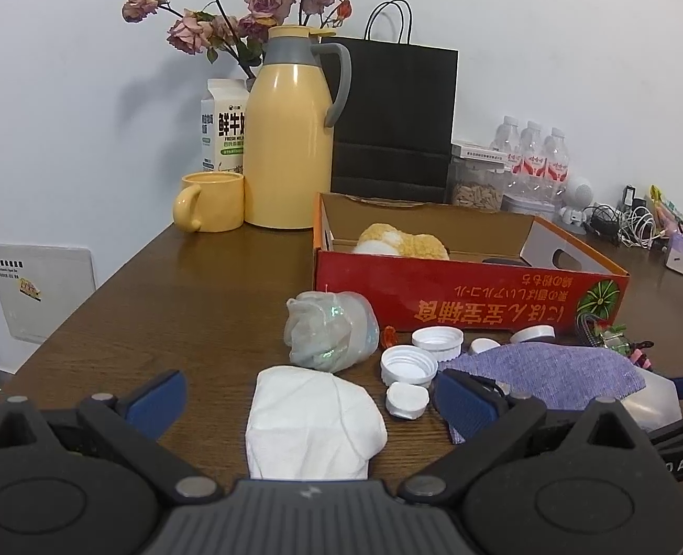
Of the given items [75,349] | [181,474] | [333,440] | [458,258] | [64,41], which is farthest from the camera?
[64,41]

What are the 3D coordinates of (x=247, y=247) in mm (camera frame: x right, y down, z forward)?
(-123, -39, 504)

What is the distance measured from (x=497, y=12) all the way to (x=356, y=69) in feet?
1.244

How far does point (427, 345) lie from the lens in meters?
0.293

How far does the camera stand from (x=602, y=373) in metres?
0.215

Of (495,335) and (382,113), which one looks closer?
(495,335)

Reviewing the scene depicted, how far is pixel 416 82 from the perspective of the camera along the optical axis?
63.4cm

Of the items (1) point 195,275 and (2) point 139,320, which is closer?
(2) point 139,320

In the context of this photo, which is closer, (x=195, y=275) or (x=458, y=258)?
(x=195, y=275)

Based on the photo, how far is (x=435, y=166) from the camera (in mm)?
690

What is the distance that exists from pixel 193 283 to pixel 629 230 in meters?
0.963

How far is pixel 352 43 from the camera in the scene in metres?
0.614

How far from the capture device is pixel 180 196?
0.487 m

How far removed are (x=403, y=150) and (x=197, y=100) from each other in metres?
0.443

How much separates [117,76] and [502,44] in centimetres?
85.9

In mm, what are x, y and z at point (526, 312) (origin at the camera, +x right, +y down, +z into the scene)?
(172, 32, 334)

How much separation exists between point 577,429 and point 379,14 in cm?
82.4

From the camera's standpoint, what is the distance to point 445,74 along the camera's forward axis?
0.619 m

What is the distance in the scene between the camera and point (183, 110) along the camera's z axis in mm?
736

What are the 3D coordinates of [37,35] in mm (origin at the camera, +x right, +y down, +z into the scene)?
(-749, -616, 613)

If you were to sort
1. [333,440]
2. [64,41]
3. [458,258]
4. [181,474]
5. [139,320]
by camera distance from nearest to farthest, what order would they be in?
[181,474]
[333,440]
[139,320]
[458,258]
[64,41]

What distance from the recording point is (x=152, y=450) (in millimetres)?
67

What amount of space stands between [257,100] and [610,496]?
579 mm
